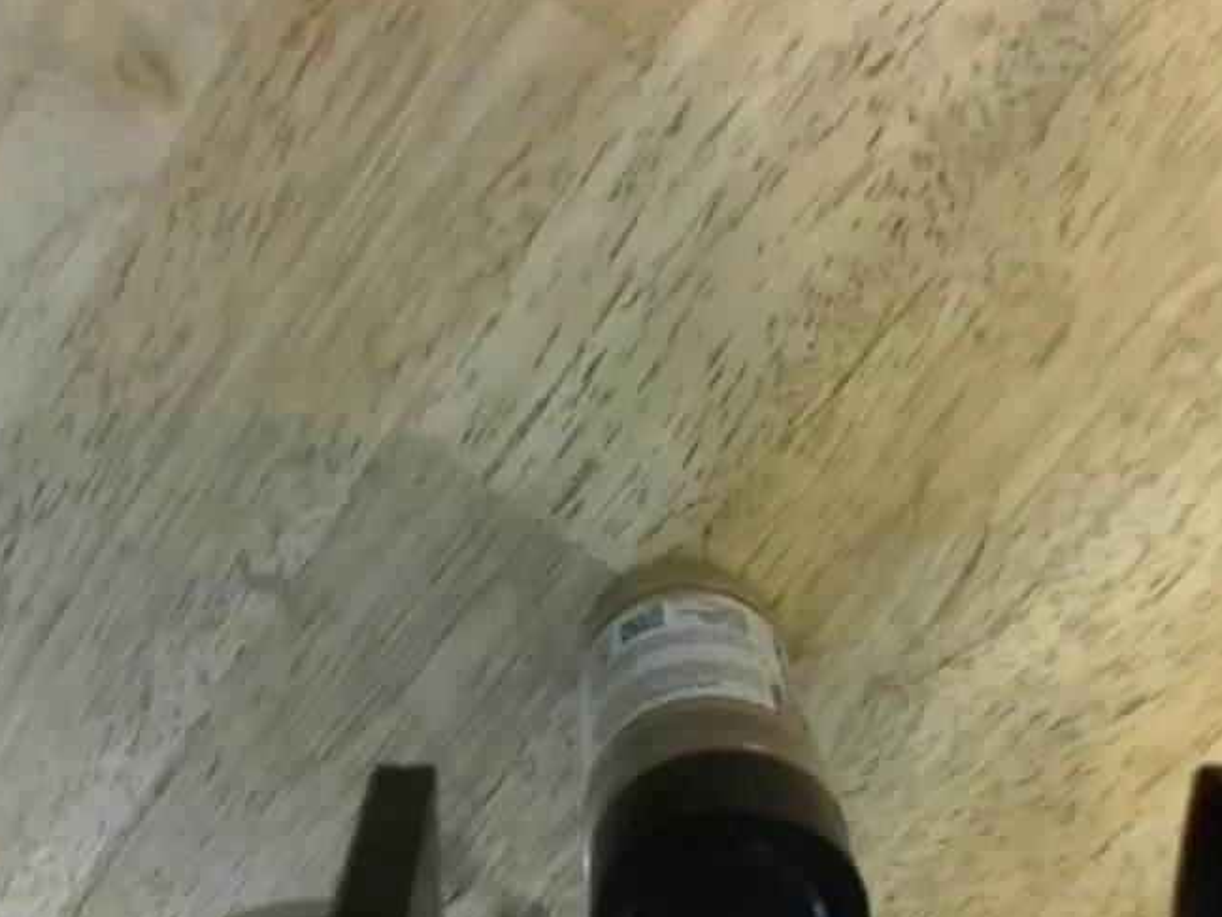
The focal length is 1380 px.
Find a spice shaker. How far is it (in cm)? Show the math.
Pixel: (726, 800)
Edges: (589, 813), (838, 805)
Size in the image = sqrt((838 - 589)^2 + (813 - 805)^2) = 249 px
True size: about 4.1 cm
Depth = focal length * true size / size in the image = 1380 * 4.1 / 249 = 22.7 cm
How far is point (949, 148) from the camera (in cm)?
26.1
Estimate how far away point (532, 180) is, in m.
0.265
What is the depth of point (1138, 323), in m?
0.276
